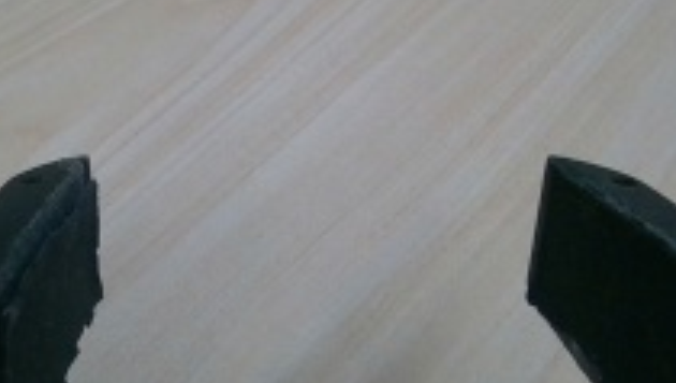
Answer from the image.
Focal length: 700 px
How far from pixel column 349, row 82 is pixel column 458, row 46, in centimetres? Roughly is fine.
4 centimetres.
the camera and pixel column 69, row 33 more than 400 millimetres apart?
No.
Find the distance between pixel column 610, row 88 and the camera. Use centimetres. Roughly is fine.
22 centimetres.
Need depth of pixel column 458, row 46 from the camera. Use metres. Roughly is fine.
0.22 metres.
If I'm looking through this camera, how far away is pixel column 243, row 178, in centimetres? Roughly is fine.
18 centimetres.
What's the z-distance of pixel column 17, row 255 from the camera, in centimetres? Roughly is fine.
7 centimetres.
